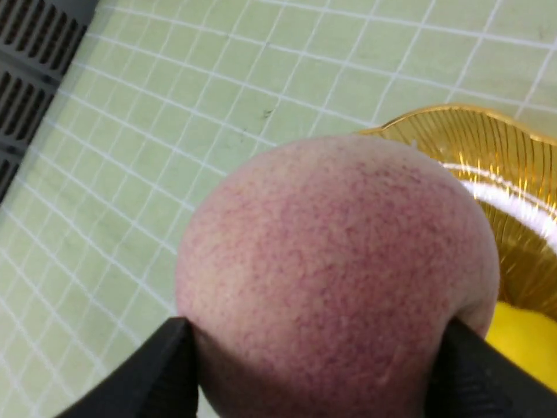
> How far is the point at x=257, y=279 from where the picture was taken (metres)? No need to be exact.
Roughly 0.09 metres from the viewpoint.
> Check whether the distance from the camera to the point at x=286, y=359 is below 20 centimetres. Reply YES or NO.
YES
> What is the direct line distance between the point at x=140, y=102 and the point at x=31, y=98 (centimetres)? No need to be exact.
19 centimetres
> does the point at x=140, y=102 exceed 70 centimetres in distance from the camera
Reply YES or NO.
NO
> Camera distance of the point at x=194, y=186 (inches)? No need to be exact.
About 18 inches from the camera.
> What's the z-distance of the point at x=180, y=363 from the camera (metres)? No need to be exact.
It's about 0.09 metres away.
